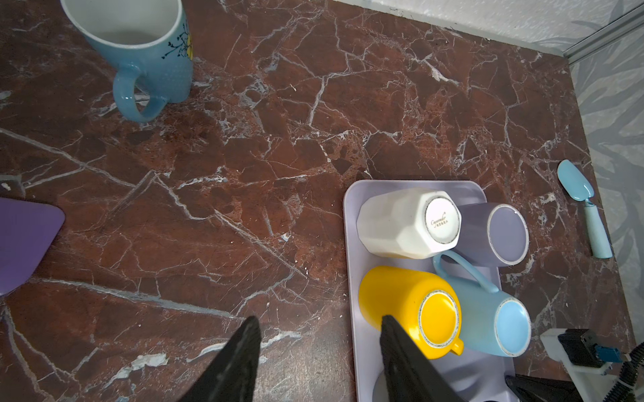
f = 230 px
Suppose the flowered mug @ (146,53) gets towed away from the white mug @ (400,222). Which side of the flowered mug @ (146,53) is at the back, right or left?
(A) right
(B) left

(A)

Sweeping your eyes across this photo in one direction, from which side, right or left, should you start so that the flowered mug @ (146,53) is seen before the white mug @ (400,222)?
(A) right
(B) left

(B)

